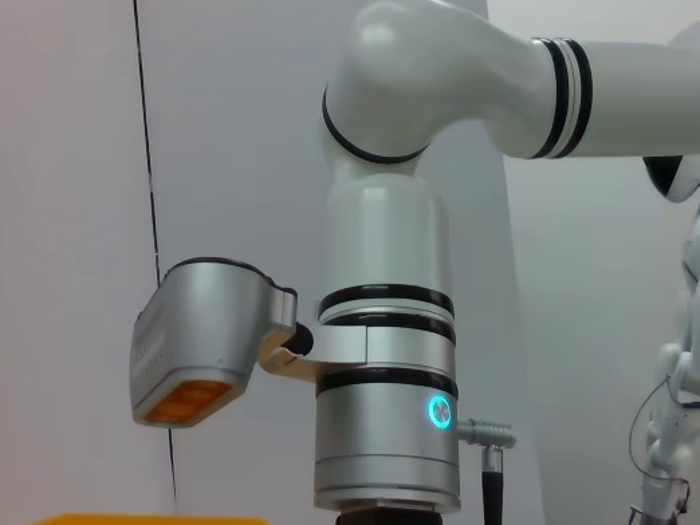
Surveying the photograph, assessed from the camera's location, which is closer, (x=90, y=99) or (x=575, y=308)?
(x=90, y=99)

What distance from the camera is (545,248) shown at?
8.439ft

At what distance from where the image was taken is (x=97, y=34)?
2.851 ft

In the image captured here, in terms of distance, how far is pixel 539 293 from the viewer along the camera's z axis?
257.2 centimetres

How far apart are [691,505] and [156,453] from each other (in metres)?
1.960

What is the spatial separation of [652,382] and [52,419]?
7.048ft

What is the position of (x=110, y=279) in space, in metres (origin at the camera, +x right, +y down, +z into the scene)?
(-0.250, 0.018, 0.846)

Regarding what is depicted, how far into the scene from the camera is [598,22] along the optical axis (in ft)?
8.005

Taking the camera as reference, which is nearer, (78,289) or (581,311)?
(78,289)

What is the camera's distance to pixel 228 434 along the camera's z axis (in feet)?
2.992

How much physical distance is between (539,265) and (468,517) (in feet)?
5.943

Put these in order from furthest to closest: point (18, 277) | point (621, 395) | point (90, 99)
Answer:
point (621, 395)
point (90, 99)
point (18, 277)

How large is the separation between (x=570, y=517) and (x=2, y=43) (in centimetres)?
229.0

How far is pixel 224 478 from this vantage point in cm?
90.9

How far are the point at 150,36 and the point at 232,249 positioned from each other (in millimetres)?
270

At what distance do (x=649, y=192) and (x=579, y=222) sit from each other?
0.218 meters

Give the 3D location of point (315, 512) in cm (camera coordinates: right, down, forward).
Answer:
(-3.7, 26.9, 87.7)

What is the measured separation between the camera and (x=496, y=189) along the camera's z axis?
864 mm

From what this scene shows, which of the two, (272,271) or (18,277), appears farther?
(272,271)

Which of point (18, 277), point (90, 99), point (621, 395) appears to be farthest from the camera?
point (621, 395)

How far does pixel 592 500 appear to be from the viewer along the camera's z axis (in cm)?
252.8

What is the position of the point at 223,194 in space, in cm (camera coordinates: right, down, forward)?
(-14.5, -7.8, 92.9)

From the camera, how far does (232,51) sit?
93.3 centimetres
